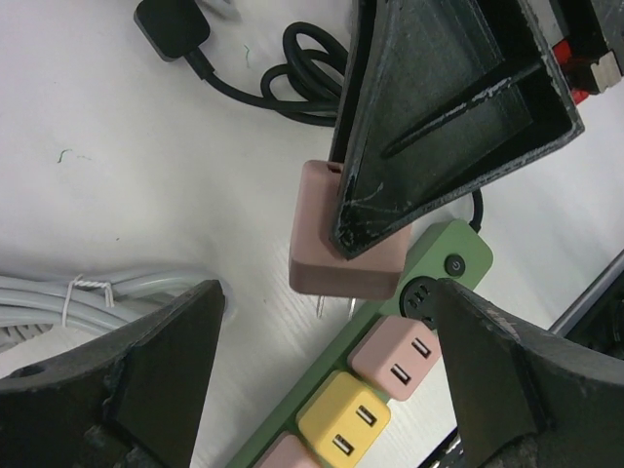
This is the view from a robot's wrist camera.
> Tell me the distance from the viewpoint to the spot at (149, 332). No need to be exact.
About 10 cm.
> Tell which is farther away: the spot at (232, 432) or the spot at (405, 85).
The spot at (232, 432).
> What's the distance between the spot at (405, 85) and the strip at (445, 249)? No need to be exact.
About 19 cm.
> How far away does the strip at (445, 249) sit from the point where this was shot? No need to be exact.
About 29 cm.
> Is the spot at (41, 188) less than 12 cm out from the lens? Yes or no?
No.
> Say the depth of the spot at (148, 87). No need to be exact.
About 28 cm.
> What's the z-distance of the spot at (69, 209) from the camera? No need to be exact.
About 26 cm.
> 12 cm: is the spot at (44, 58) farther than that from the camera? Yes or no?
Yes.
